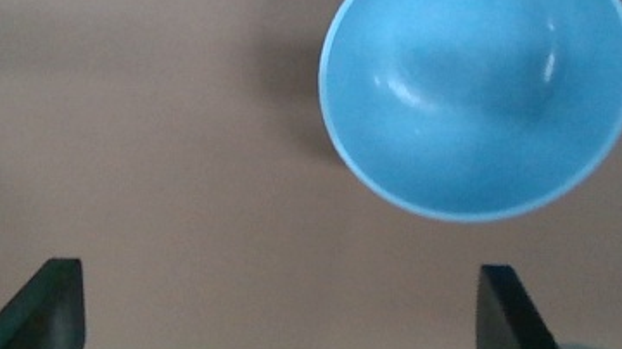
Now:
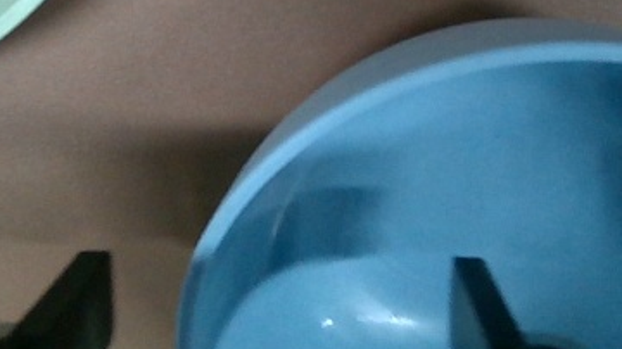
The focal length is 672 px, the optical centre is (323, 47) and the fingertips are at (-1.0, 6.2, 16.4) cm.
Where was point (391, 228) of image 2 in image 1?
[406, 35]
